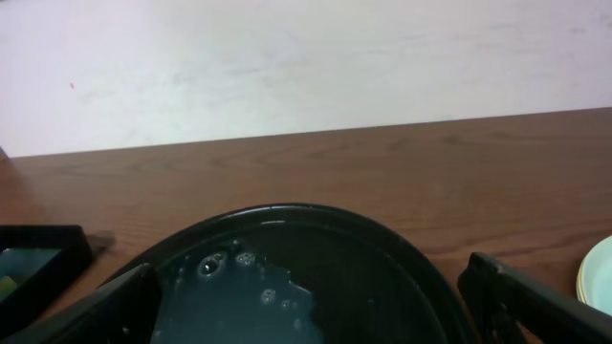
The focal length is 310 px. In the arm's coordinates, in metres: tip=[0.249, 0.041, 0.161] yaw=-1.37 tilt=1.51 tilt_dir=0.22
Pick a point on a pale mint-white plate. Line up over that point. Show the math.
Pale mint-white plate: at (596, 273)
Spot straight below the gripper: below the picture
Offset right in the picture ≈ 0.214 m
Offset up in the picture ≈ 0.117 m
Picture right, in the arm's axes = (cos(yaw), sin(yaw)) = (cos(-1.37), sin(-1.37)) = (0.199, -0.980)
Picture up, in the arm's axes = (-sin(yaw), cos(yaw)) = (0.980, 0.199)
Move = offset right × picture right + offset up × picture up = 0.214 × (0.199, -0.980) + 0.117 × (0.980, 0.199) = (0.157, -0.186) m
Target = tip + move = (0.249, 0.041) + (0.157, -0.186) = (0.406, -0.145) m
Length of the move = √(0.157² + (-0.186)²) = 0.243 m
Lined up before the move (within 0.02 m)? 0.243 ≥ 0.02, so no
